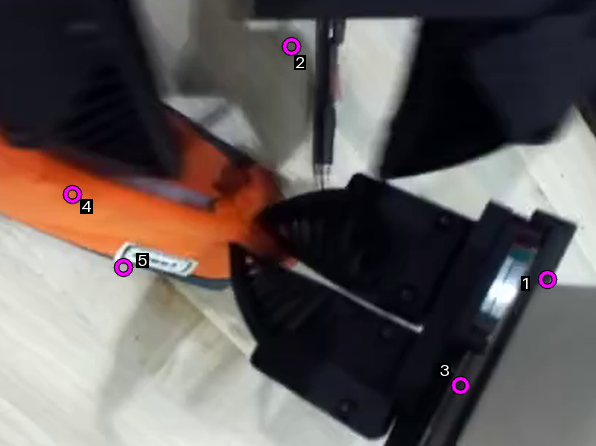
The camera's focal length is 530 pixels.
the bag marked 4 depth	197 mm.
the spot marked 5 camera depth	297 mm.
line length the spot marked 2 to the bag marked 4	171 mm.
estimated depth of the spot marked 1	163 mm.
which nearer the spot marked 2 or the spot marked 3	The spot marked 3.
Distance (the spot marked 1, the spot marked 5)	218 mm.
